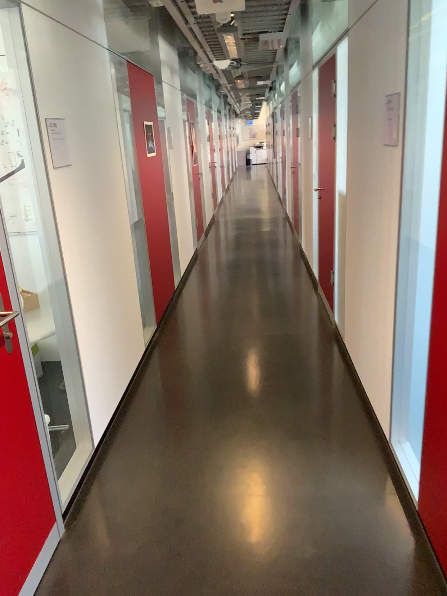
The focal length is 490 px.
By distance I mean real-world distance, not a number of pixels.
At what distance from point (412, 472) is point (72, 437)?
1.62 metres

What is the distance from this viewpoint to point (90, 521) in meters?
2.17

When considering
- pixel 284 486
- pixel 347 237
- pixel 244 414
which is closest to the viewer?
pixel 284 486

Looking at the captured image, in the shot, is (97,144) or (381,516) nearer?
(381,516)

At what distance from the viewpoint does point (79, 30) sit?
257 cm

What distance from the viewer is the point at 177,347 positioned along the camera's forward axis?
3.96 metres

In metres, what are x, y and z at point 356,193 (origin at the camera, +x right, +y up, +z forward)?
(0.80, 0.59, 2.95)

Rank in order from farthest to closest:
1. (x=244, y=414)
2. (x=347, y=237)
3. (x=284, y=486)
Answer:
(x=347, y=237) → (x=244, y=414) → (x=284, y=486)

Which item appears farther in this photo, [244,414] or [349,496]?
[244,414]

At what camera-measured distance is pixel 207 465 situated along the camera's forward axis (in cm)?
249

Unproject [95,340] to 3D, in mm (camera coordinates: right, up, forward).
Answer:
(-674, -257, 2623)

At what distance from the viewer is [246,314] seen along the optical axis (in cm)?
455

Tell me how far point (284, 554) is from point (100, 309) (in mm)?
1530

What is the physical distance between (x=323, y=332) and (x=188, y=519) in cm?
221

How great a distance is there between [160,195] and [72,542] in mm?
3248

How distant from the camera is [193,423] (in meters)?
2.86

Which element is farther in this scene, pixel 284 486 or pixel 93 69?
pixel 93 69

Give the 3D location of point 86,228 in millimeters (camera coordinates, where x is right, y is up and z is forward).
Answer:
(-699, 325, 2537)

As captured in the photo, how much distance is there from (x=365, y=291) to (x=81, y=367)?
1.60 m

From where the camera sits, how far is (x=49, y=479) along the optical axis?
2.00 metres

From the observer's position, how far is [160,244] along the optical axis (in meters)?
4.64

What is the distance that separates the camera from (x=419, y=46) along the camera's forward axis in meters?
1.92

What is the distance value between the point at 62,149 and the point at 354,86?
1.75 metres
